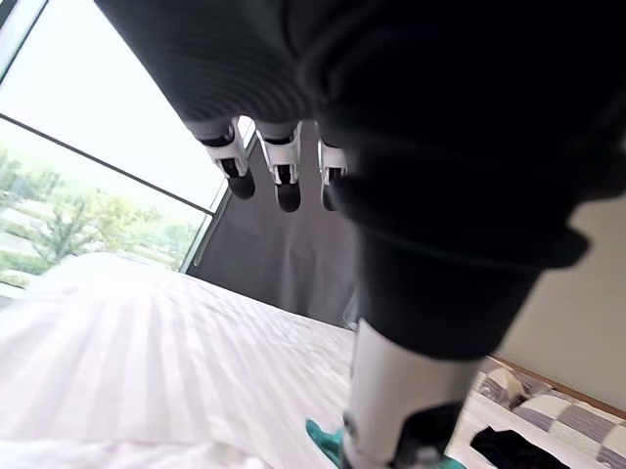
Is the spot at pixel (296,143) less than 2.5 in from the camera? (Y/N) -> N
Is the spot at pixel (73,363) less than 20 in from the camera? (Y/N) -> Y
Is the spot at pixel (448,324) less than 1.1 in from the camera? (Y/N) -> N
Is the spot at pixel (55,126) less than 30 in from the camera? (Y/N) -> N
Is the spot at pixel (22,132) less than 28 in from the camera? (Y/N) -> N
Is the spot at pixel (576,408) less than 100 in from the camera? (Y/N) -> Y
